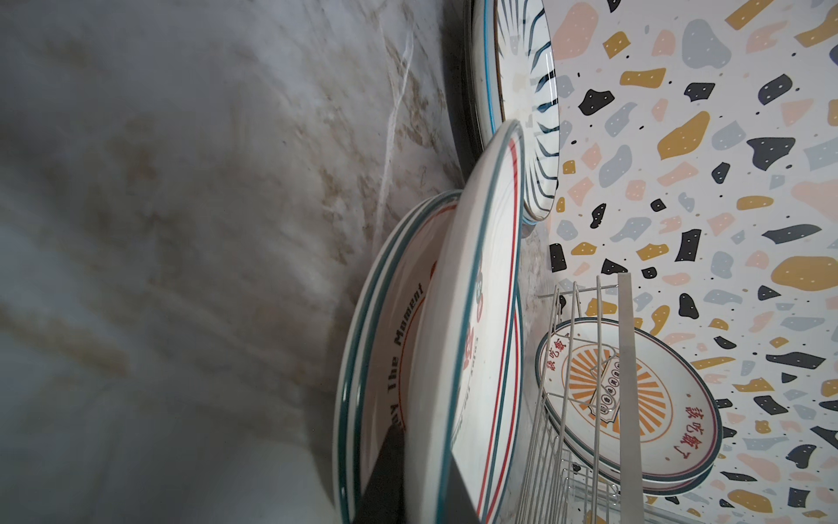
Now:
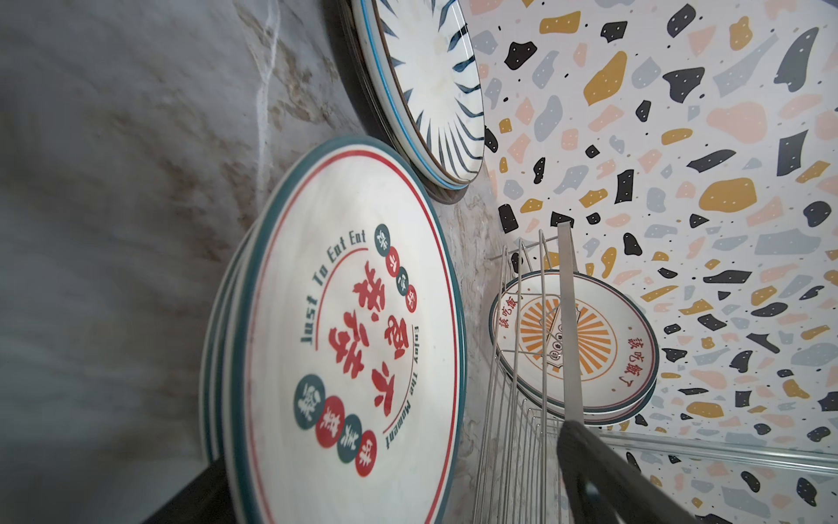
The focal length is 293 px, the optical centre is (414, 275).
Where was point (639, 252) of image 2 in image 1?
[695, 315]
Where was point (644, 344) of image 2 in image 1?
[704, 416]
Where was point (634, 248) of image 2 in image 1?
[690, 310]
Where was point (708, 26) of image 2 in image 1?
[804, 98]
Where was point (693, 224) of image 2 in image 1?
[761, 296]
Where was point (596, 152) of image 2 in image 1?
[662, 206]
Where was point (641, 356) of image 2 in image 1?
[700, 428]
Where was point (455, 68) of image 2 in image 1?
[538, 108]
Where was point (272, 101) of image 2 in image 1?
[398, 124]
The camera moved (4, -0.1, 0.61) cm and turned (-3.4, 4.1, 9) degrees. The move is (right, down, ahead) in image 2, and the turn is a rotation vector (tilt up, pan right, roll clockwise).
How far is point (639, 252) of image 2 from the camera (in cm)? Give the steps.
Same point in image 1: (695, 315)
Lens distortion: small
Without the rotation = (695, 315) rotated by (3.4, -4.1, -9) degrees = (658, 256)
Disparity in x = 658 - 639 = 19 px
Pixels from centre = 658 - 414 = 244 px
Depth = (focal length * move right - pixels from centre * move ahead) / disparity = (293 * 4 - 244 * 0.61) / 19 = (1172 - 148.84) / 19 = 1023.16 / 19 = 53.9 cm
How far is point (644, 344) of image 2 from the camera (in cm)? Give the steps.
Same point in image 1: (704, 416)
Lens distortion: small, but non-square pixels can throw off triangulation
Estimated depth ≈ 32.8 cm
